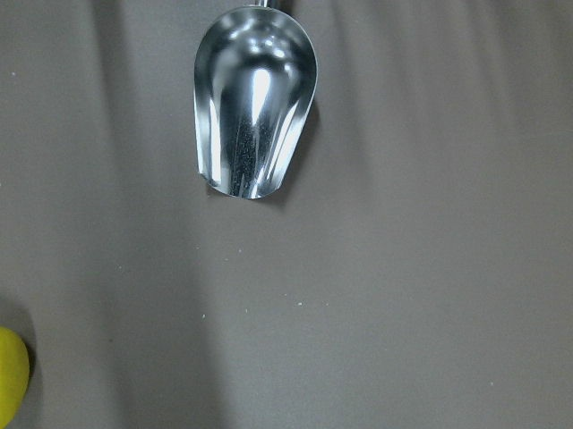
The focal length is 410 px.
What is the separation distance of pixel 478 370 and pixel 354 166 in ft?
0.679

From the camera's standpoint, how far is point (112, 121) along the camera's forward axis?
0.354 meters

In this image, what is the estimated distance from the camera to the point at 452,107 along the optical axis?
36.6 cm

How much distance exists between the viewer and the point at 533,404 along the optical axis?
0.359m

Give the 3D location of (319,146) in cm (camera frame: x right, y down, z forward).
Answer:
(2.7, -5.8, 36.0)

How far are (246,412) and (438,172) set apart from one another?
0.264 meters

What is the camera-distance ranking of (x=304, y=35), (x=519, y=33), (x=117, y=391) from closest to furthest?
1. (x=304, y=35)
2. (x=117, y=391)
3. (x=519, y=33)

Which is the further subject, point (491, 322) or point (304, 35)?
point (491, 322)

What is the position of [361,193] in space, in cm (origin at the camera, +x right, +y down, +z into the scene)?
(6.4, -1.7, 36.0)

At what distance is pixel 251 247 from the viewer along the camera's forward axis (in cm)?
35.5

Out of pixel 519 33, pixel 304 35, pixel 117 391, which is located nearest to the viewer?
pixel 304 35

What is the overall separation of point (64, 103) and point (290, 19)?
0.666ft

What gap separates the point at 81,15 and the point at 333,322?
343 mm

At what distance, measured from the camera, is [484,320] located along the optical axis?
0.360m

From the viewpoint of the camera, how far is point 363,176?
0.361 m

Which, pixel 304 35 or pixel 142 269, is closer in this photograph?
pixel 304 35

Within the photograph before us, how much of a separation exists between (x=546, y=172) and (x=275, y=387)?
0.304 m

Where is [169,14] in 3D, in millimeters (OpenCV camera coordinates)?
(-103, -173, 359)

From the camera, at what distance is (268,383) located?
0.350m

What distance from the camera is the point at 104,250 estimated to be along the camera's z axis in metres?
0.349

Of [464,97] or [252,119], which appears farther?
[464,97]

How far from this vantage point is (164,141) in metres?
0.355

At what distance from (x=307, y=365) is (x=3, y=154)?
1.031 feet
